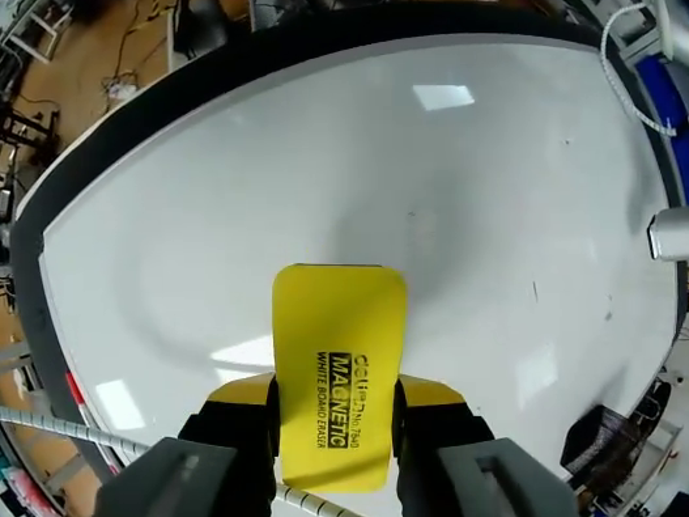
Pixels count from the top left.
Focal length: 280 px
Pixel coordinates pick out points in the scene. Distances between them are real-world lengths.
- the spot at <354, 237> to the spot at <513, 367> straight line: 6.8 inches
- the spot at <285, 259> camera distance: 7.1 inches
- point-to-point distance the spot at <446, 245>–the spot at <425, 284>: 1.2 inches
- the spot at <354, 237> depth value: 7.2 inches
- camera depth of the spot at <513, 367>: 7.4 inches
